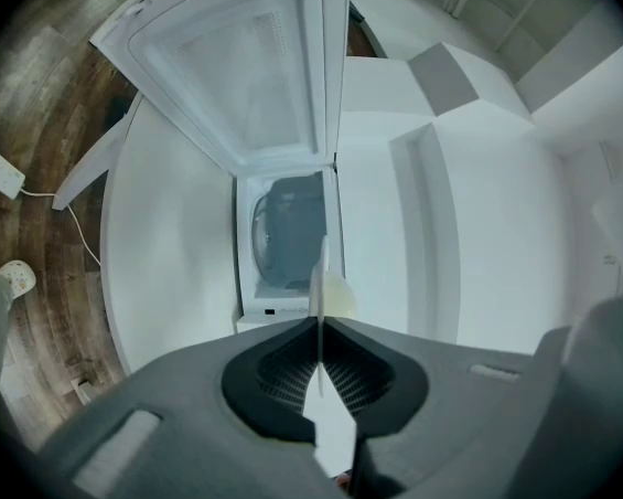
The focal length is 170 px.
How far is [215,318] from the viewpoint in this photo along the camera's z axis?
30.4cm

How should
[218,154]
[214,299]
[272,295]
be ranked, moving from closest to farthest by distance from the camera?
[218,154], [214,299], [272,295]

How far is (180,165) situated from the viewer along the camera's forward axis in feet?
0.701

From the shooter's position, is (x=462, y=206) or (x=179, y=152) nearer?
(x=179, y=152)

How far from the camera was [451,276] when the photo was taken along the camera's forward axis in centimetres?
55.0

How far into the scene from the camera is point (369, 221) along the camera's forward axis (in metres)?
0.679

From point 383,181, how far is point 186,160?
2.354 feet

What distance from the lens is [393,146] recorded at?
0.665 meters

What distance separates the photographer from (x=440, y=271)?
626mm

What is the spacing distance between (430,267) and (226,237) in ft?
2.646

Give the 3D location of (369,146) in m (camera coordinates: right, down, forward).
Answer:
(0.274, -0.490, 0.675)

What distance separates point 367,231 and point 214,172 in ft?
1.933

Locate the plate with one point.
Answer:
[323, 278]

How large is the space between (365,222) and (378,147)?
1.255 ft

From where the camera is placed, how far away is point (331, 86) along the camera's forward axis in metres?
0.148

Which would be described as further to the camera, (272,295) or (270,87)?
(272,295)

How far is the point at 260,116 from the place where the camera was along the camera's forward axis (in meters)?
0.206

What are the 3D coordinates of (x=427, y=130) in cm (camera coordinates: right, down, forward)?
(51.3, -52.7, 53.6)
